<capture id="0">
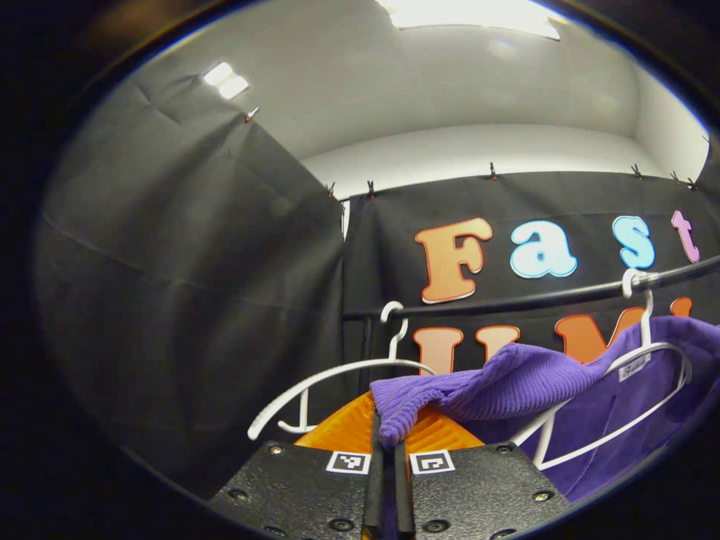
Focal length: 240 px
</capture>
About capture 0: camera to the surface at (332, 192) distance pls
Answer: The z-distance from the camera to the surface at (332, 192) is 1.090 meters.
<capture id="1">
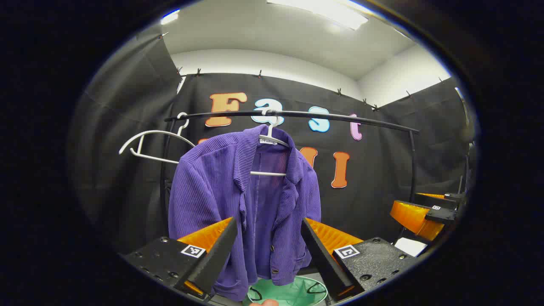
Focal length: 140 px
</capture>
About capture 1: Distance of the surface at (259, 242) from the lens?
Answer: The depth of the surface at (259, 242) is 0.311 meters.
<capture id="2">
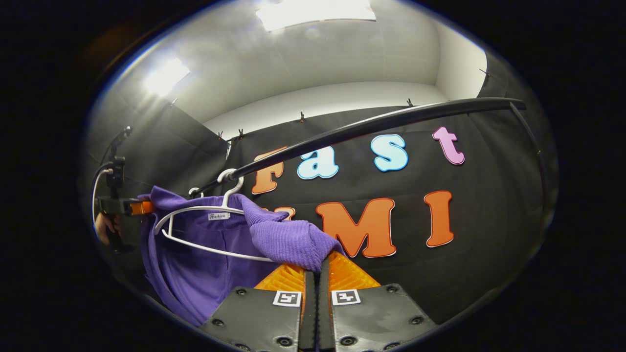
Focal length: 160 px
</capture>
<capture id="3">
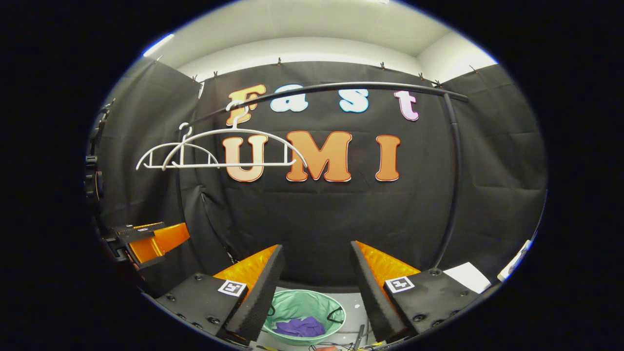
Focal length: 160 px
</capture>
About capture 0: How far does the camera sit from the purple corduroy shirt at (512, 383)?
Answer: The depth of the purple corduroy shirt at (512, 383) is 0.094 meters.
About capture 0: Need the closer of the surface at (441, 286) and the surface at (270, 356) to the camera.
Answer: Of the surface at (441, 286) and the surface at (270, 356), nearest the camera position is the surface at (270, 356).
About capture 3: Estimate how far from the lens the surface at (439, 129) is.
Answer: The surface at (439, 129) appears at a camera distance of 0.825 meters.
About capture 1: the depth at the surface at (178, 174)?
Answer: The surface at (178, 174) appears at a camera distance of 0.203 meters.
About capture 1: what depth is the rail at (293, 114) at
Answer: From where the picture was taken, the rail at (293, 114) is about 0.346 meters away.
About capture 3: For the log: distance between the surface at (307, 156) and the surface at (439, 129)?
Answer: The actual distance between the surface at (307, 156) and the surface at (439, 129) is close to 1.018 meters.
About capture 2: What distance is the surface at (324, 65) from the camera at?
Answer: Looking through the camera, the surface at (324, 65) is about 1.391 meters away.
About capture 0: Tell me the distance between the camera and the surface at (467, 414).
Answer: In camera coordinates, the surface at (467, 414) has a depth of 0.095 meters.
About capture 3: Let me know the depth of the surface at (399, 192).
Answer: Seen from the camera, the surface at (399, 192) lies at a depth of 0.883 meters.
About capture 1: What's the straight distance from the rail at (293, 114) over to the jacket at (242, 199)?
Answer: Measured in 3D, the distance from the rail at (293, 114) to the jacket at (242, 199) is 0.267 meters.
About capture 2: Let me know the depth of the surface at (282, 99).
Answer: The surface at (282, 99) sits 1.777 meters from the camera.
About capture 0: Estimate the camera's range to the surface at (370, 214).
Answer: The z-distance from the camera to the surface at (370, 214) is 1.052 meters.
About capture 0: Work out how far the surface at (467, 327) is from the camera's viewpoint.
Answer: Looking through the camera, the surface at (467, 327) is about 0.672 meters away.
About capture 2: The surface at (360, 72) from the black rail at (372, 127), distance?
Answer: Between the surface at (360, 72) and the black rail at (372, 127), the distance is 1.996 meters.
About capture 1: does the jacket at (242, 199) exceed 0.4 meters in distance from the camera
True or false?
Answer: false
